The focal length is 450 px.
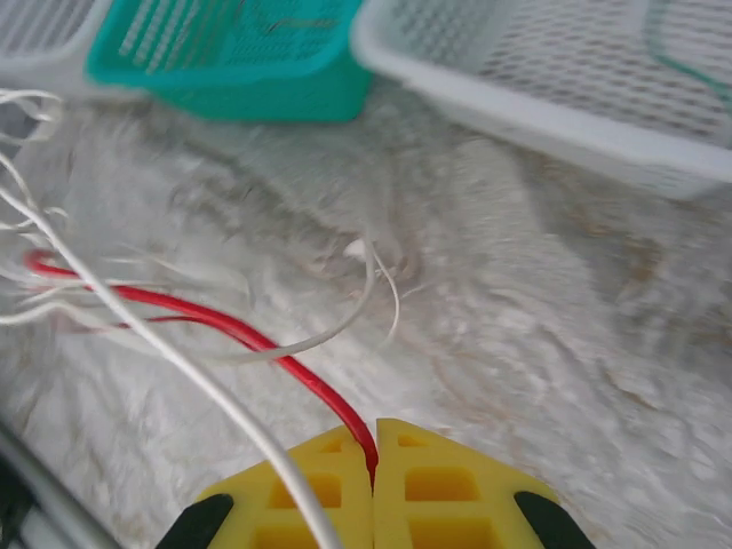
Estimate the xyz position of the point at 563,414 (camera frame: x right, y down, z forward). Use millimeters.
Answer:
(120, 86, 272)

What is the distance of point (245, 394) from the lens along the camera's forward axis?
1.154 feet

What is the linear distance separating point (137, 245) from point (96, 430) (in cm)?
17.7

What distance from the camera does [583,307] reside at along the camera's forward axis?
287 mm

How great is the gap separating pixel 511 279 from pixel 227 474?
0.836 feet

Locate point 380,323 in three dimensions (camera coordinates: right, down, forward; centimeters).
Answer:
(0.9, 3.6, 33.2)

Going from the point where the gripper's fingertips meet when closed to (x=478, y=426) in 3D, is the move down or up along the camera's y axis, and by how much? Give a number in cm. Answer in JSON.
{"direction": "down", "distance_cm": 6.2}

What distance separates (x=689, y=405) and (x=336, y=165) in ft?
1.001

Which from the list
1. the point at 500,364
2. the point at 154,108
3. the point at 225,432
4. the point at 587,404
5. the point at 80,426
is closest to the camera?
the point at 587,404

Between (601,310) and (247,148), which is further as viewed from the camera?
(247,148)

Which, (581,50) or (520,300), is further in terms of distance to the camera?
(581,50)

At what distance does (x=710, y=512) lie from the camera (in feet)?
0.768

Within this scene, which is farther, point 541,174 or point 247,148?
point 247,148

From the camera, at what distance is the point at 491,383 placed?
292 millimetres

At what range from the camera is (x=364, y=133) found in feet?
1.290

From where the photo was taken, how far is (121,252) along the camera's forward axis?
0.452 meters

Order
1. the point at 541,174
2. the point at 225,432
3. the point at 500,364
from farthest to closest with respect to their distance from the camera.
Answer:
the point at 225,432, the point at 541,174, the point at 500,364

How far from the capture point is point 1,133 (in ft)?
2.005

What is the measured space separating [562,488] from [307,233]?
260 mm

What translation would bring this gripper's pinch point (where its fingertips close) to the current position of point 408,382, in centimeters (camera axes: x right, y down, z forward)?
(2.8, 3.9, 21.7)

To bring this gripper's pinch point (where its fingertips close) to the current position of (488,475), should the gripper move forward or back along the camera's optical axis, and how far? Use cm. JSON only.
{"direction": "back", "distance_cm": 2.5}

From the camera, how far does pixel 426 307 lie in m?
0.324

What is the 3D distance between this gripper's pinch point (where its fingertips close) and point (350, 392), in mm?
235

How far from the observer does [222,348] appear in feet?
1.224

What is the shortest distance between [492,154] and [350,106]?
126 millimetres

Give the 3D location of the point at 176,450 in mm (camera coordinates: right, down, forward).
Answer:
(-154, 141, 357)

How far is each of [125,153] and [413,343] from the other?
40.3cm
